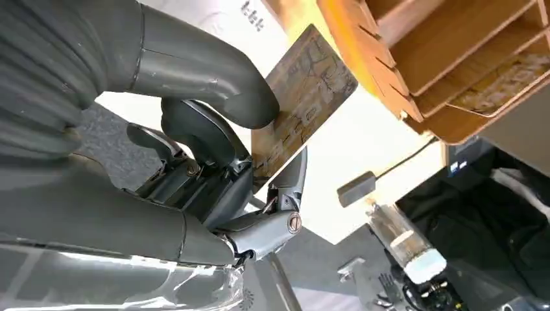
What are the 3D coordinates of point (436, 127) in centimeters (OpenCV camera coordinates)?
(13.5, -2.5, 23.4)

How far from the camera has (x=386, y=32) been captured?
0.885 ft

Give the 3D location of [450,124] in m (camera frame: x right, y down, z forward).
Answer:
(0.145, -0.028, 0.231)

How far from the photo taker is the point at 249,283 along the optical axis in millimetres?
1386

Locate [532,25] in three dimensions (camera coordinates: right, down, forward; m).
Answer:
(0.186, -0.096, 0.202)

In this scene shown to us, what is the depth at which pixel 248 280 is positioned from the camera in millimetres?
1399

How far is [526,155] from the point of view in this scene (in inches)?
13.32

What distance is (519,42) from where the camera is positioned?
20.1 centimetres

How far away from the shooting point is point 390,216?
0.526m

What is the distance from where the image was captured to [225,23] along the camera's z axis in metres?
0.242

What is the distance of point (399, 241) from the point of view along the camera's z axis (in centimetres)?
49.4

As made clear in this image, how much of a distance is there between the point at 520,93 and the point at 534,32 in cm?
6.3

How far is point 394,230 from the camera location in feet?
1.668
